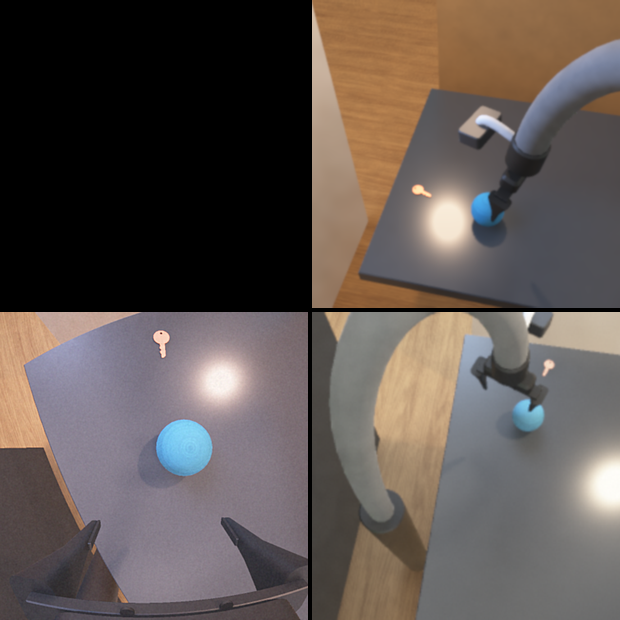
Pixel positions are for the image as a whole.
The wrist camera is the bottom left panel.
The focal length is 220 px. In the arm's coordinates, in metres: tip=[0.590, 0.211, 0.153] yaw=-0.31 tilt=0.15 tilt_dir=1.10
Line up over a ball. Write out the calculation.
Ball: pixel (184, 447)
Spot straight below the gripper: (151, 486)
Gap right in the picture ~ 0.031 m
Gap up in the picture ~ 0.052 m
Picture right, in the arm's axes = (cos(yaw), sin(yaw)) = (cos(-0.31), sin(-0.31)) = (0.952, -0.305)
Picture up, in the arm's axes = (-sin(yaw), cos(yaw)) = (0.305, 0.952)
Move = gap right * picture right + gap up * picture up = 0.031 * (0.952, -0.305) + 0.052 * (0.305, 0.952) = (0.045, 0.040) m
New position = tip + move = (0.590, 0.211) + (0.045, 0.040) = (0.635, 0.251) m
Distance to move = sqrt(0.045**2 + 0.040**2) = 0.060 m
Lined up already (within 0.02 m)? 0.060 >= 0.02, so no
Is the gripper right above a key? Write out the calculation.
Key: pixel (161, 341)
Spot straight below the gripper: (151, 486)
Gap right in the picture ~ 0.017 m
Gap up in the picture ~ 0.206 m
Picture right, in the arm's axes = (cos(yaw), sin(yaw)) = (cos(-0.31), sin(-0.31)) = (0.952, -0.305)
Picture up, in the arm's axes = (-sin(yaw), cos(yaw)) = (0.305, 0.952)
Move = gap right * picture right + gap up * picture up = 0.017 * (0.952, -0.305) + 0.206 * (0.305, 0.952) = (0.079, 0.191) m
New position = tip + move = (0.590, 0.211) + (0.079, 0.191) = (0.669, 0.402) m
Distance to move = sqrt(0.079**2 + 0.191**2) = 0.207 m
Lined up (within 0.02 m)? 0.207 >= 0.02, so no
